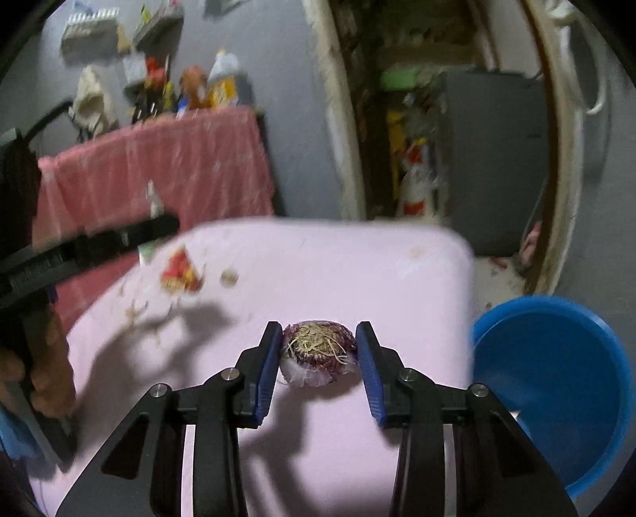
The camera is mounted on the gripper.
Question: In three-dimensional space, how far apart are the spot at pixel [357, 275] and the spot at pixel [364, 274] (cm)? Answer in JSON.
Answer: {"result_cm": 0.6}

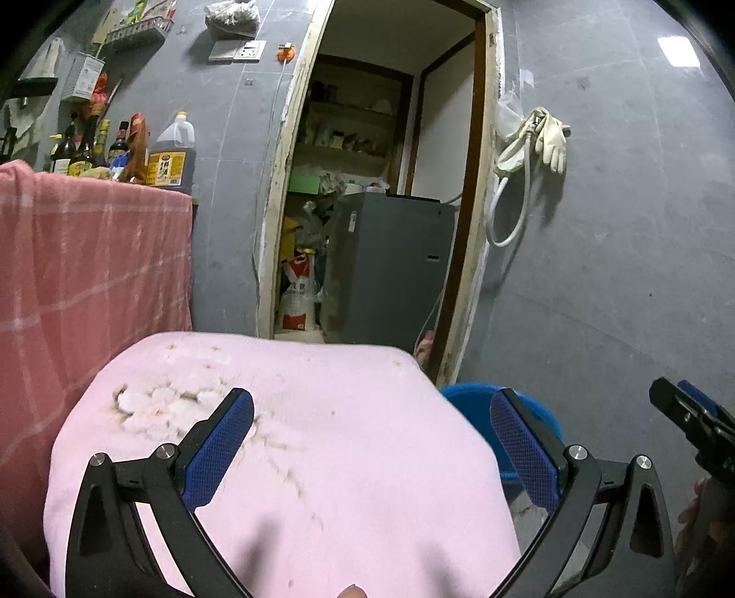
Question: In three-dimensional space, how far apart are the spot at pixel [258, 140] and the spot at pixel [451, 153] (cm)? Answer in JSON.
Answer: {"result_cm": 113.1}

